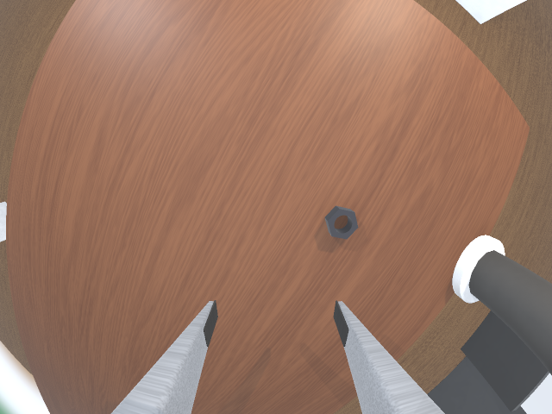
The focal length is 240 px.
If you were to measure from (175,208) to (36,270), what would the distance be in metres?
0.303

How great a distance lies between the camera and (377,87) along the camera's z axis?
19.2cm

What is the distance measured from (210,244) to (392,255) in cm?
18.4

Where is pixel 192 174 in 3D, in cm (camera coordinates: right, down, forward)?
(-7.6, -3.0, 20.9)

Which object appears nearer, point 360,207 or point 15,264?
point 360,207

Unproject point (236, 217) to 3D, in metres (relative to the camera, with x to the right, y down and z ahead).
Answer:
(-0.036, 0.010, 0.218)

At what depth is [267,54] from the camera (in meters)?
0.187

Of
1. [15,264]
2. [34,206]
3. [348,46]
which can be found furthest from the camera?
[15,264]

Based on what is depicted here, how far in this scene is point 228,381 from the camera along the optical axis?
0.873ft

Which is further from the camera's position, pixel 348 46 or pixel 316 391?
pixel 316 391

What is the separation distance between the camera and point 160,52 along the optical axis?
18.4 centimetres

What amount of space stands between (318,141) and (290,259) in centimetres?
11.2

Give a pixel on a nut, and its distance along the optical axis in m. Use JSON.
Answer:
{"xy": [347, 228], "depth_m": 0.213}

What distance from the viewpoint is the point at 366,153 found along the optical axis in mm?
205

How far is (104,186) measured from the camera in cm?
21.1

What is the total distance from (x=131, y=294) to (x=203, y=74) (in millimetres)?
254

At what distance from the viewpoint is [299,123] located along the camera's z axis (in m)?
0.201

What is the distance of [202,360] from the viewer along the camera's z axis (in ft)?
0.384
